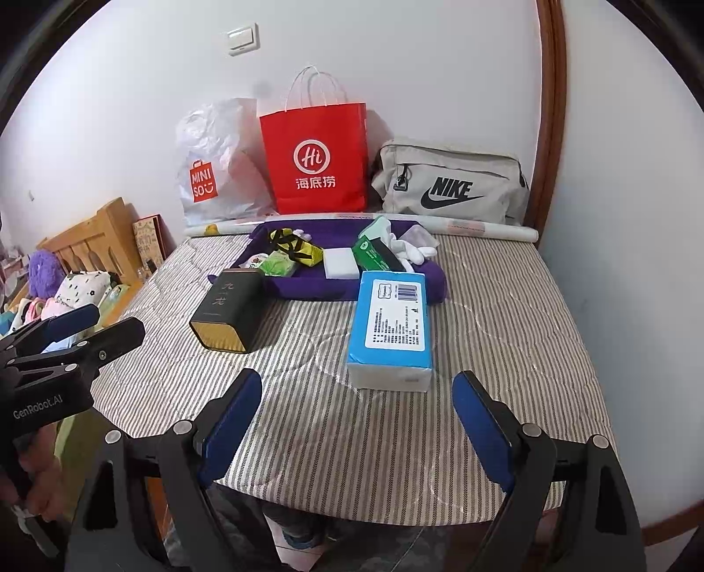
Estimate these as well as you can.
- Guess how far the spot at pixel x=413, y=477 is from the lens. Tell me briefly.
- About 23.2 centimeters.
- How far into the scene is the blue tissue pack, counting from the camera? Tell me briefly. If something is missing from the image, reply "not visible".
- The camera is 30.1 centimeters from the blue tissue pack.
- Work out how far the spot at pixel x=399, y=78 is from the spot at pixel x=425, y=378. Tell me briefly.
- It's about 66.2 centimeters.
